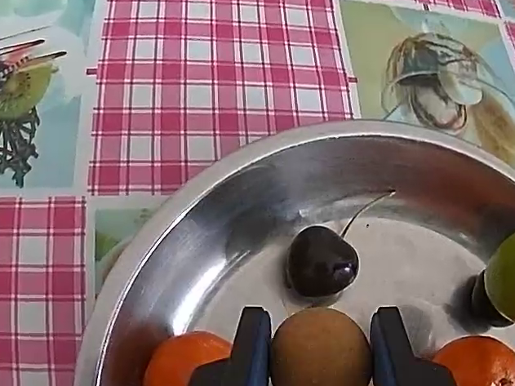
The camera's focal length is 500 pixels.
Q1. Jaw opening for the cherry?
A1. 2.8 cm

Q2. The cherry at pixel column 320, row 260 to the brown longan at pixel column 320, row 362, how far?
A2. 7.9 cm

Q3. Figure out whether the checked cloth or the cherry is nearer the camera.
A3. The cherry

Q4. How much distance separates the camera from the brown longan?
A4. 11.0 cm

